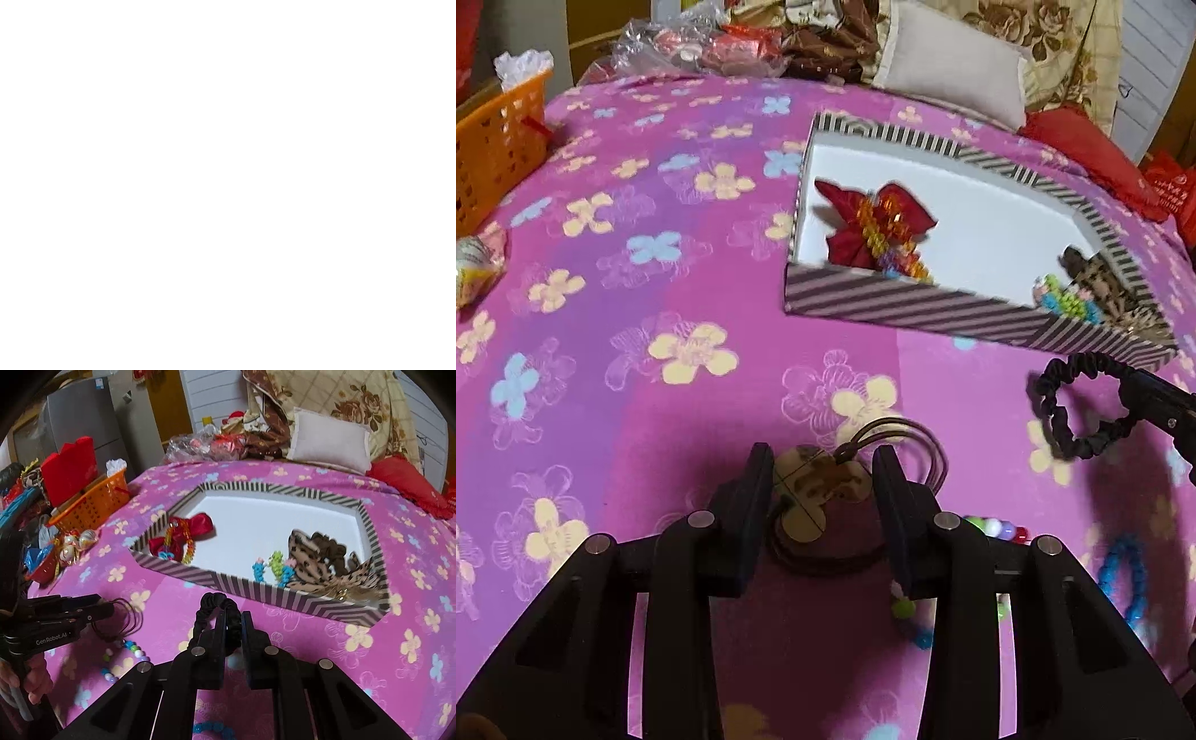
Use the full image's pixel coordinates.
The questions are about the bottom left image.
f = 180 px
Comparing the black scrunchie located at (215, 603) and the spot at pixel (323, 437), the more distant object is the spot at pixel (323, 437).
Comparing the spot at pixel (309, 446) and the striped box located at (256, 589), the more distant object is the spot at pixel (309, 446).
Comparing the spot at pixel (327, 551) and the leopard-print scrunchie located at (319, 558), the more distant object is the spot at pixel (327, 551).
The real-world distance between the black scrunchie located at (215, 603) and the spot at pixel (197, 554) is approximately 11.8 centimeters.
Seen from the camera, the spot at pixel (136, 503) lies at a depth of 47.1 centimeters.
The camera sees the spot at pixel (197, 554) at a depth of 24.9 centimeters.
